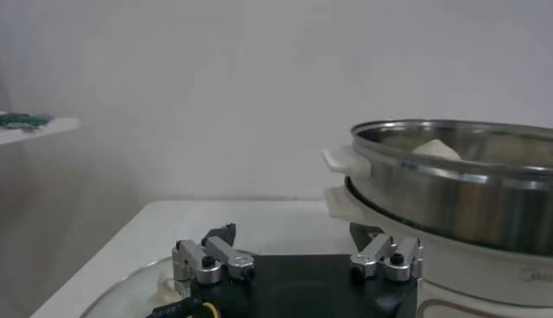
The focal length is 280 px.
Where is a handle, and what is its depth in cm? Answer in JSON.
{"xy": [346, 162], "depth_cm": 32.3}
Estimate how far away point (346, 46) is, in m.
0.607
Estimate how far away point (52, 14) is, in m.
0.589
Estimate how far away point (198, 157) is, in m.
0.678
